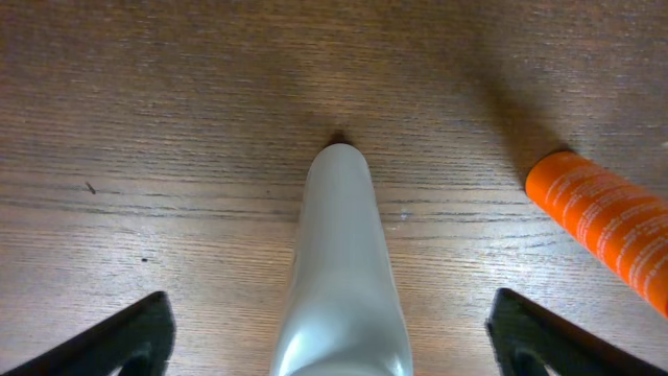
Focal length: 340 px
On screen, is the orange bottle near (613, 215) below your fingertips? no
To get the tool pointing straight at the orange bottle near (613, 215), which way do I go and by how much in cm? right: 9.2 and up: 1.6
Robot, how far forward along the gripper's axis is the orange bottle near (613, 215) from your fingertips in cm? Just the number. 2.4
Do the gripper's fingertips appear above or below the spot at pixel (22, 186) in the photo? below
